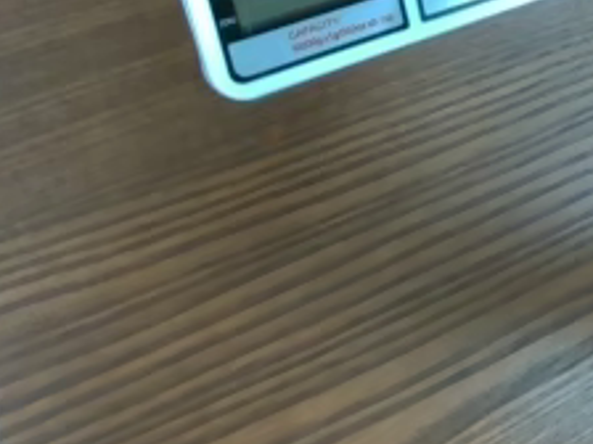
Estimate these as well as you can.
Straight-line distance, the spot at pixel 48,101 to the spot at pixel 480,249 (inches)? Answer in JSON.
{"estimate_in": 6.9}

Estimate the distance from the camera to the spot at pixel 480,249. (Unit: inches) Answer in JSON.
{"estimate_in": 13.7}

What's the z-distance of the spot at pixel 48,366 from the camera (inches)? Answer in JSON.
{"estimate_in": 11.8}

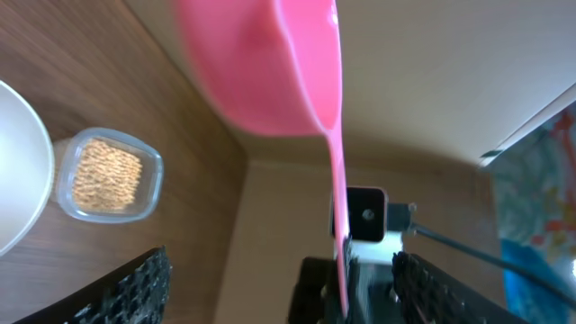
Straight-line distance, the spot at pixel 214,177 to the spot at pixel 532,220 (inches)? Answer in JSON.
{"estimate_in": 92.2}

Estimate the distance from the camera to the spot at pixel 532,220. (Unit: inches) Answer in JSON.
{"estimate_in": 81.1}

What's the z-distance of the spot at pixel 523,194 from the camera (inches)? Answer in JSON.
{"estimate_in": 84.2}

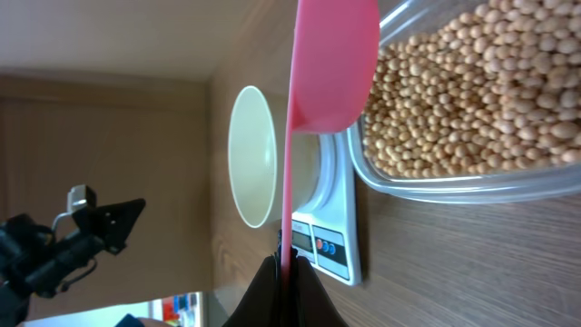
Straight-line distance, the spot at pixel 385,74 to the spot at pixel 574,176 (inches)? Answer in JSON.
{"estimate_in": 4.9}

Estimate the distance from the camera to the spot at pixel 47,124. (Unit: inches) Answer in JSON.
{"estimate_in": 36.3}

What's the z-distance of the spot at pixel 507,149 from the camera (inches)? Answer in JSON.
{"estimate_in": 5.8}

